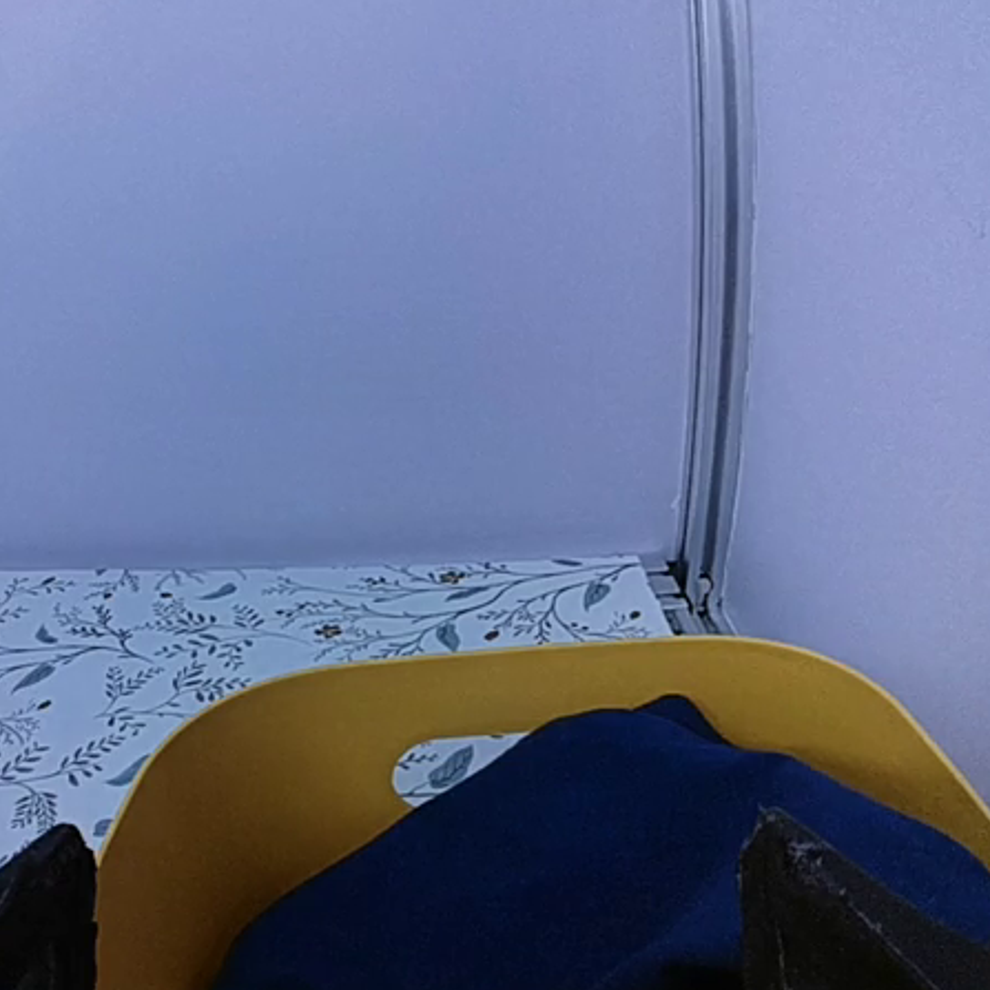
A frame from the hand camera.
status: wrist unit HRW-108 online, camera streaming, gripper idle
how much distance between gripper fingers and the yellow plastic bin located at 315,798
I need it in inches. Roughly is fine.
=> About 5 in.
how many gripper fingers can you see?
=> Two gripper fingers are visible.
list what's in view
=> A yellow plastic bin, dark blue fabric inside it, a white leaf-patterned surface, pale walls with a metal strip at the corner, and two black gripper fingers.
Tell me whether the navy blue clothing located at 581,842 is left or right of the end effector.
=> Right.
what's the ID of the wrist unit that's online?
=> The wrist unit ID is HRW-108.
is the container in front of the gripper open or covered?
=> Open, no lid
